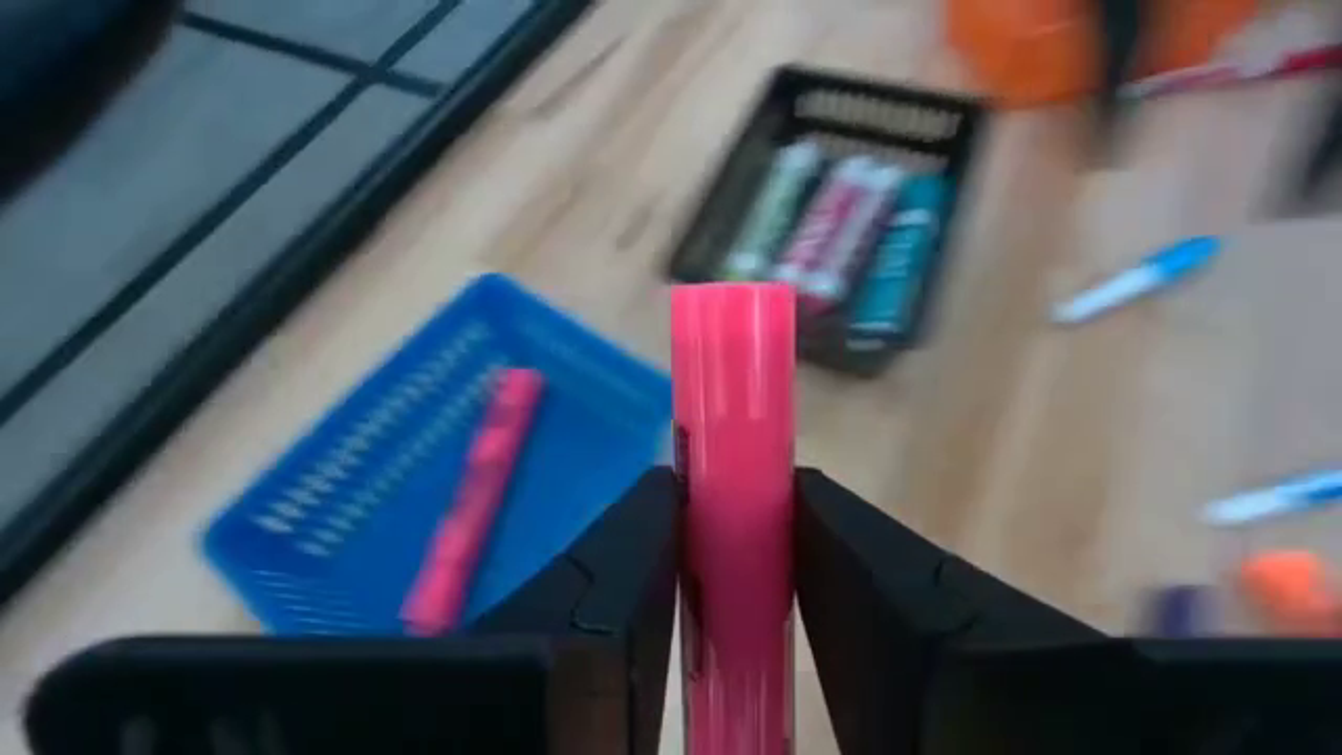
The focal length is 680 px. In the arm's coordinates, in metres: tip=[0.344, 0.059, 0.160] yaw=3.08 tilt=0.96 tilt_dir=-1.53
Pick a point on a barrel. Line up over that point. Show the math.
Barrel: at (732, 567)
Where the gripper would land: (738, 502)
Error right in the picture ≈ 0.000 m
Error up in the picture ≈ -0.015 m
Picture right, in the arm's axes = (cos(yaw), sin(yaw)) = (cos(3.08), sin(3.08)) = (-0.998, 0.062)
Picture up, in the arm's axes = (-sin(yaw), cos(yaw)) = (-0.062, -0.998)
Move = error right × picture right + error up × picture up = 0.000 × (-0.998, 0.062) + (-0.015) × (-0.062, -0.998) = (0.001, 0.015) m
Goal = tip + move = (0.344, 0.059) + (0.001, 0.015) = (0.345, 0.074) m
Length of the move = √(0.001² + 0.015²) = 0.015 m
Lined up to begin with (within 0.02 m)? 0.015 < 0.02, so yes
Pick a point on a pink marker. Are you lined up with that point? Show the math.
Pink marker: at (732, 399)
Where the gripper would land: (738, 502)
Error right in the picture ≈ 0.002 m
Error up in the picture ≈ 0.003 m
Picture right, in the arm's axes = (cos(yaw), sin(yaw)) = (cos(3.08), sin(3.08)) = (-0.998, 0.062)
Picture up, in the arm's axes = (-sin(yaw), cos(yaw)) = (-0.062, -0.998)
Move = error right × picture right + error up × picture up = 0.002 × (-0.998, 0.062) + 0.003 × (-0.062, -0.998) = (-0.002, -0.003) m
Goal = tip + move = (0.344, 0.059) + (-0.002, -0.003) = (0.342, 0.056) m
Length of the move = √((-0.002)² + (-0.003)²) = 0.004 m
Lined up (within 0.02 m)? 0.004 < 0.02, so yes
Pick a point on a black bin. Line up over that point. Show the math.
Black bin: at (839, 200)
Where the gripper would land: (738, 502)
Error right in the picture ≈ 0.053 m
Error up in the picture ≈ 0.227 m
Picture right, in the arm's axes = (cos(yaw), sin(yaw)) = (cos(3.08), sin(3.08)) = (-0.998, 0.062)
Picture up, in the arm's axes = (-sin(yaw), cos(yaw)) = (-0.062, -0.998)
Move = error right × picture right + error up × picture up = 0.053 × (-0.998, 0.062) + 0.227 × (-0.062, -0.998) = (-0.067, -0.223) m
Goal = tip + move = (0.344, 0.059) + (-0.067, -0.223) = (0.277, -0.164) m
Length of the move = √((-0.067)² + (-0.223)²) = 0.233 m
Lined up to begin with (within 0.02 m)? 0.233 ≥ 0.02, so no
